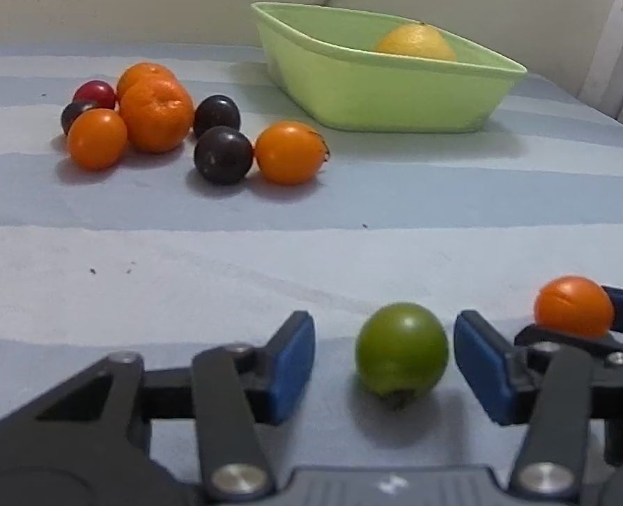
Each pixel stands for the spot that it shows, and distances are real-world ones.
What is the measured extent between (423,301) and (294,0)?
0.366m

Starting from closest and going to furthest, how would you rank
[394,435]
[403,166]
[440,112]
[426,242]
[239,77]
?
1. [394,435]
2. [426,242]
3. [403,166]
4. [440,112]
5. [239,77]

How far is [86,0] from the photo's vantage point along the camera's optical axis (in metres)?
0.397

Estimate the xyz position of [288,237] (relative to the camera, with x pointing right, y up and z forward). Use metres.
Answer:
(-0.010, 0.006, 0.219)

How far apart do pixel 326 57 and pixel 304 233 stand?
0.114 m

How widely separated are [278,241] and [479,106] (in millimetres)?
193

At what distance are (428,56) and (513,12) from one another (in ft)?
0.900

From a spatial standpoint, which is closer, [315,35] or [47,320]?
[47,320]

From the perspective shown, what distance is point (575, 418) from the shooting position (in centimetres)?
7.1

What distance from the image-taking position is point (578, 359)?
93 mm

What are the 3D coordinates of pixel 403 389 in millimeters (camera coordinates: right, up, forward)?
(26, -40, 147)

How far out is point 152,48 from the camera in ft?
1.353

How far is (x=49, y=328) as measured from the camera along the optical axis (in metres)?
0.158

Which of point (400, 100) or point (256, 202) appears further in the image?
point (400, 100)

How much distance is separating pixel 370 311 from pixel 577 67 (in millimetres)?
569

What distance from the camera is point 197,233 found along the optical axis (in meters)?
0.209

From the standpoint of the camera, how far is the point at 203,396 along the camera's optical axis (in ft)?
0.288

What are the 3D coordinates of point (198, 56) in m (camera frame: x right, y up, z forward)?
(-0.098, 0.161, 0.407)

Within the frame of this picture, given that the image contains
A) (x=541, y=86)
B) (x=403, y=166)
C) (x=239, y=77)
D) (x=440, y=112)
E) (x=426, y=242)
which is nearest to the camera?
(x=426, y=242)

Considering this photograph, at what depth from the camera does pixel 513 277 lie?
220 millimetres

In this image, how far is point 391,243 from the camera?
22.6cm
